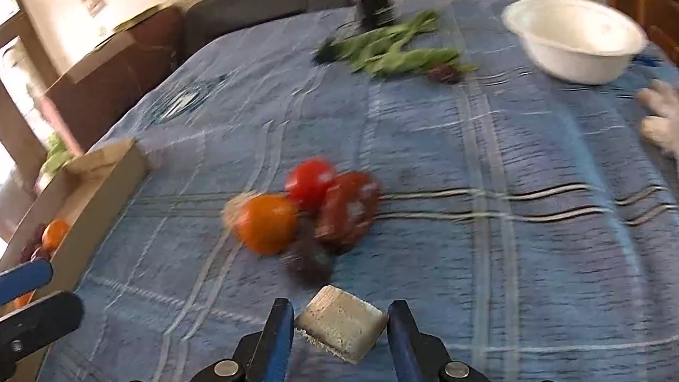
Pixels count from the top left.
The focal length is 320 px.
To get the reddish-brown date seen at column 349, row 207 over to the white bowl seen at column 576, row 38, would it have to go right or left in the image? Right
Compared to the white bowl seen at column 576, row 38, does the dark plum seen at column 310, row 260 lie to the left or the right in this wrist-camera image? Left
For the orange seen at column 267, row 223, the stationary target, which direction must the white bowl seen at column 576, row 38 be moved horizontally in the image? Left
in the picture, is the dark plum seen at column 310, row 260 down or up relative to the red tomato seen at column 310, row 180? Down
